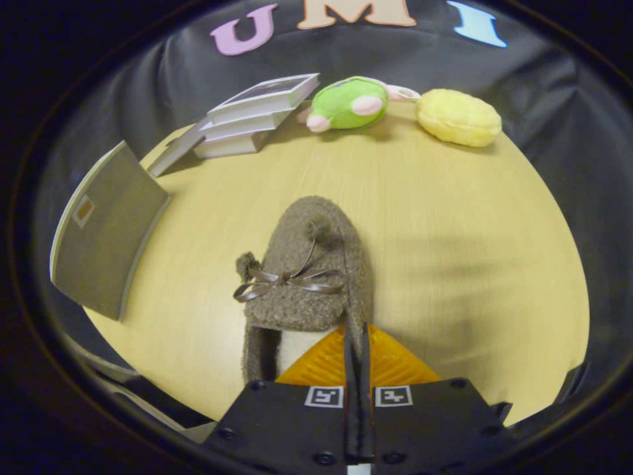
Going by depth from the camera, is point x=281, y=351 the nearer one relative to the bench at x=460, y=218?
yes
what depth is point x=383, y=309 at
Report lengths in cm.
18.4 cm
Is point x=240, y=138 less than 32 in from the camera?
yes
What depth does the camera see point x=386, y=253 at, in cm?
21.7 cm
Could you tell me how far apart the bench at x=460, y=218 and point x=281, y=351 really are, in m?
0.260 m
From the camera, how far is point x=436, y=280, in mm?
188 mm
